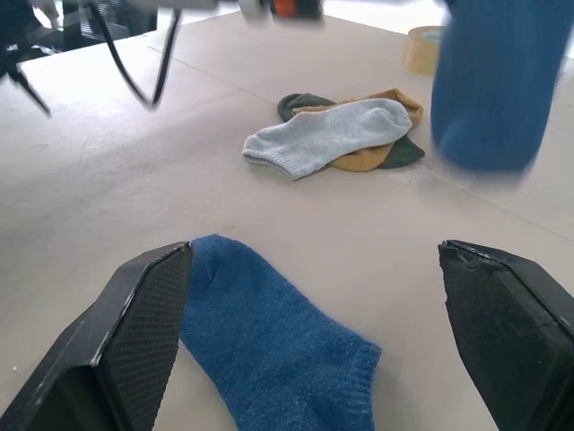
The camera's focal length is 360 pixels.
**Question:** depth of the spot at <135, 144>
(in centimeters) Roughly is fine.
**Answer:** 40 cm

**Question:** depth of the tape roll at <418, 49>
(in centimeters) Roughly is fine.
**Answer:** 54 cm

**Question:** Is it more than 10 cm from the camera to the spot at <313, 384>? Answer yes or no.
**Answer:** Yes

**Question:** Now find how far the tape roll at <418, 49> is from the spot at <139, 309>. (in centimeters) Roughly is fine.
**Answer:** 60 cm

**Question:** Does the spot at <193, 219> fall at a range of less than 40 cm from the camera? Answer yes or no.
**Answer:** Yes

